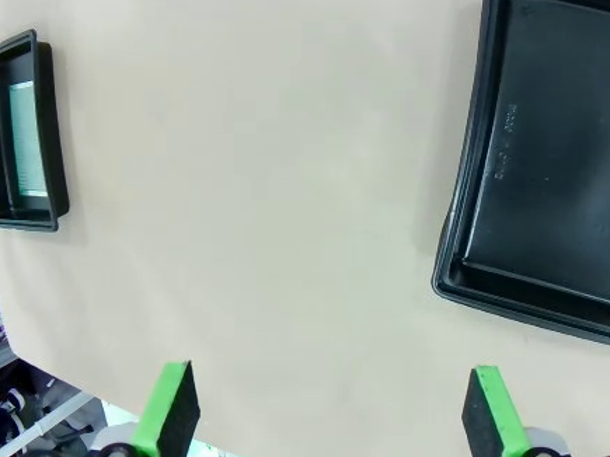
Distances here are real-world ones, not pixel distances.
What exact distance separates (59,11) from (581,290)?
480mm

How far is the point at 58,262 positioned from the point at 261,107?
12.03 inches

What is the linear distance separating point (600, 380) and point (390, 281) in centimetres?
15.8

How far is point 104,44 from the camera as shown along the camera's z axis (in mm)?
383

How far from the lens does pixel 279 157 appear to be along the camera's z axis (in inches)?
13.32

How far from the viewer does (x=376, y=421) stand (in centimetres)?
36.3

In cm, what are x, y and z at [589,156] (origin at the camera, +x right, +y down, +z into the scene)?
(15.9, -4.1, 24.9)

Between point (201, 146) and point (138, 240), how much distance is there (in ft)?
0.374

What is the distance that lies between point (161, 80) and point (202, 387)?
0.270 m

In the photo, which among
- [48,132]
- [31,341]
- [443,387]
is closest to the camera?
[443,387]

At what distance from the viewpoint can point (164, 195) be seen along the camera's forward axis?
1.293 feet

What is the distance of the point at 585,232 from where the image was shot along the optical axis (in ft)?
0.853

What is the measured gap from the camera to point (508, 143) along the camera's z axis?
0.267 m

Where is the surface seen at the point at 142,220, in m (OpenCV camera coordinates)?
(-0.139, -0.007, 0.414)

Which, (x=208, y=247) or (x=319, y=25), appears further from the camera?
(x=208, y=247)

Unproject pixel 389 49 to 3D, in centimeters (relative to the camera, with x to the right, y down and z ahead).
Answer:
(5.0, -10.8, 28.6)

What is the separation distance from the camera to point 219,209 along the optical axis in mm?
373

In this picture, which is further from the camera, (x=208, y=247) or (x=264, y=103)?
(x=208, y=247)

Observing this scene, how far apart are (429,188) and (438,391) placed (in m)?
0.145

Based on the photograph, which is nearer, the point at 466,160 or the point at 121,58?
the point at 466,160

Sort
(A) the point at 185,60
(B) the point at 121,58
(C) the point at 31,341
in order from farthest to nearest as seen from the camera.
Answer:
(C) the point at 31,341, (B) the point at 121,58, (A) the point at 185,60

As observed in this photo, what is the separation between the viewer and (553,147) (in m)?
0.257

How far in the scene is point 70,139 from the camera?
43.2 centimetres
